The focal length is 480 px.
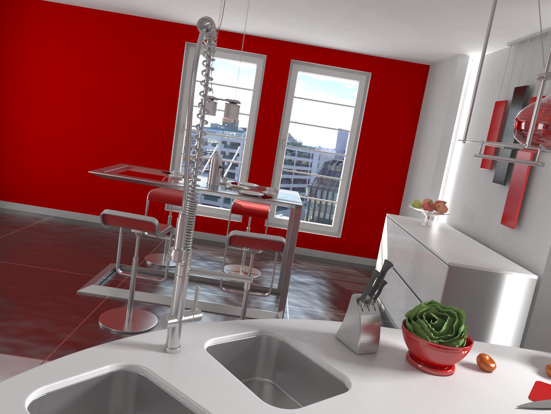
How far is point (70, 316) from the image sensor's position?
3.46 m

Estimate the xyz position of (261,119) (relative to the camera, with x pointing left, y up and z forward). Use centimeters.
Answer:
(17, 108, 595)

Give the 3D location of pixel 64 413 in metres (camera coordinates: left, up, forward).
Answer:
(0.53, -0.52, 1.20)

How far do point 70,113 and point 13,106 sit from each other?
714 millimetres

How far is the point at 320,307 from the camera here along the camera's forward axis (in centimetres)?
445

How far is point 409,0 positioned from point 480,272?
1.97 metres

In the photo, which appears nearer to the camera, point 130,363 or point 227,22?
point 130,363

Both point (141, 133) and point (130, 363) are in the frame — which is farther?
point (141, 133)

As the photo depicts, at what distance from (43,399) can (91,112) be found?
211 inches

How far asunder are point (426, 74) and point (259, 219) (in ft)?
9.00

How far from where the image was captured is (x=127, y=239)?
5.64m

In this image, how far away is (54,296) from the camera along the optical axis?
3748 mm

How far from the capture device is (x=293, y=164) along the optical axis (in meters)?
6.17

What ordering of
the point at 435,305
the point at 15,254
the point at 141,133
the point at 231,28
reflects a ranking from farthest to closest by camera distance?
the point at 141,133 → the point at 231,28 → the point at 15,254 → the point at 435,305

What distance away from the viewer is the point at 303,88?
6.01 meters

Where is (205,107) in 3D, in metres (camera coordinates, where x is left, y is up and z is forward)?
(0.19, 0.27, 1.28)

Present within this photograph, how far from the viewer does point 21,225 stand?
18.1 feet

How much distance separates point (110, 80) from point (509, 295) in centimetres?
497

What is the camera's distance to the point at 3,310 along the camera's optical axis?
338 centimetres

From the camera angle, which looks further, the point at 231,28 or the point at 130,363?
the point at 231,28

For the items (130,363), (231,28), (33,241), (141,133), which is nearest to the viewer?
(130,363)

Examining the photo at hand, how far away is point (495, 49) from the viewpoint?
4.46 meters

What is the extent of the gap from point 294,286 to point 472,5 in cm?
298
